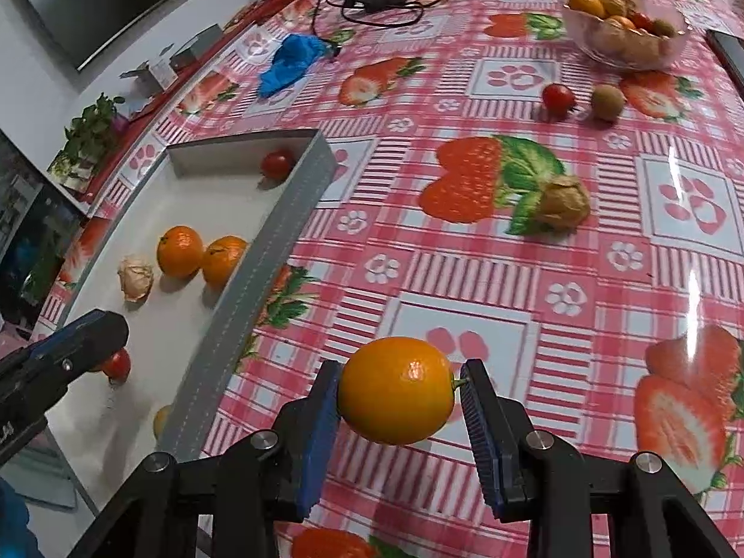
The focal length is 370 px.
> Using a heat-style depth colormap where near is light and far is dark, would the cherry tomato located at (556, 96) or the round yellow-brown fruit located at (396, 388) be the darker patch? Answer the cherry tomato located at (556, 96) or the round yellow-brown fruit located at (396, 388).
the cherry tomato
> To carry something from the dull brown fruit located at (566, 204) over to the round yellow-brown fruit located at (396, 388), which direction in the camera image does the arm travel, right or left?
left
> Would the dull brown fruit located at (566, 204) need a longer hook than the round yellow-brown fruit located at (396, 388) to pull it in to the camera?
yes
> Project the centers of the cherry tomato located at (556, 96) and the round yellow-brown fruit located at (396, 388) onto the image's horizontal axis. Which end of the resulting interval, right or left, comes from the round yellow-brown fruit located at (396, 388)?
left
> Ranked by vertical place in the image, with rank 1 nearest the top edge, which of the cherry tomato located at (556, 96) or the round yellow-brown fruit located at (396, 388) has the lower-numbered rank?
the cherry tomato
